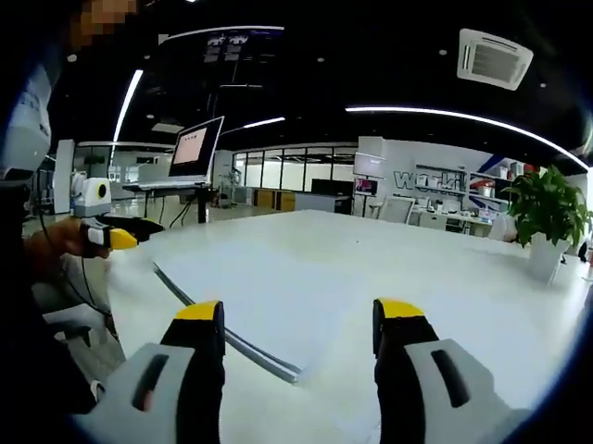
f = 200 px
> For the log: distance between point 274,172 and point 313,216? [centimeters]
About 495.4 cm
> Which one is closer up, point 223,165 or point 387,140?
Point 387,140
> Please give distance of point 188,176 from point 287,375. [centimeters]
About 72.1 cm
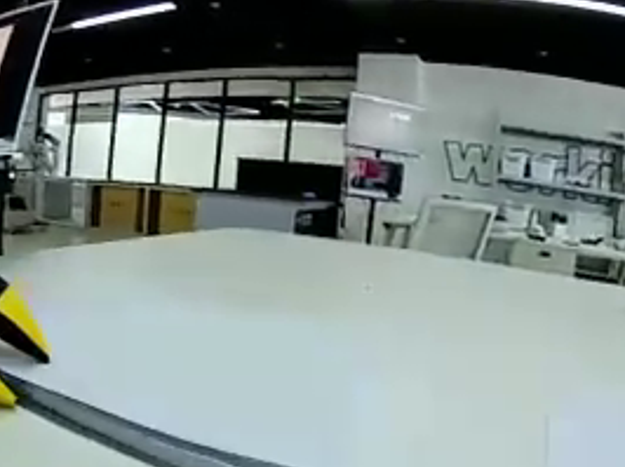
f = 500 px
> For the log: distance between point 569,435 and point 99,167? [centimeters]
About 616.3 cm
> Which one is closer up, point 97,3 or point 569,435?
Point 569,435
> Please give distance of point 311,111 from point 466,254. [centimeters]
About 400.3 cm
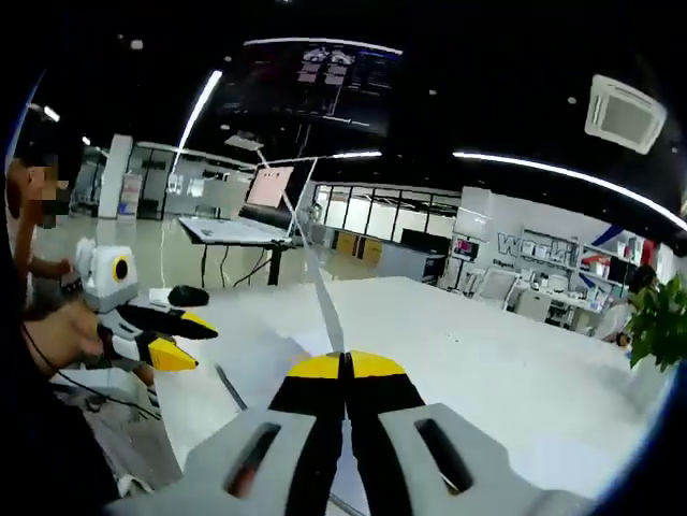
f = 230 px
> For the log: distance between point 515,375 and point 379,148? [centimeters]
About 475.8 cm
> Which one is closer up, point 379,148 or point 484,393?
Point 484,393
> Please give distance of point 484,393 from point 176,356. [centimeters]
About 44.2 cm
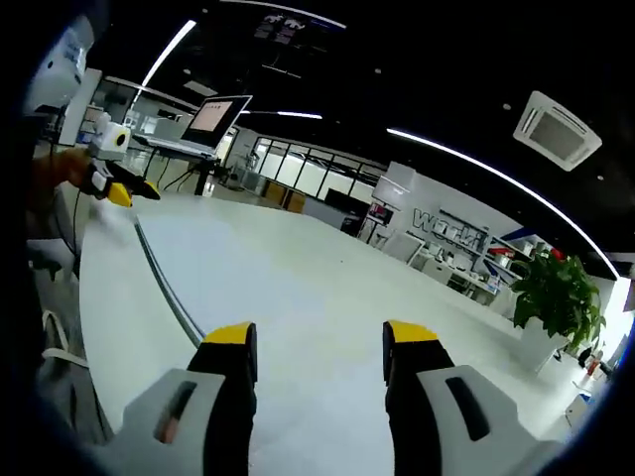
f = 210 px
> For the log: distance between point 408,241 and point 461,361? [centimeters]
About 188.5 cm
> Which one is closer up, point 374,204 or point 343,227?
Point 374,204
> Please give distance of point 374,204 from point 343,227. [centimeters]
About 172.1 cm
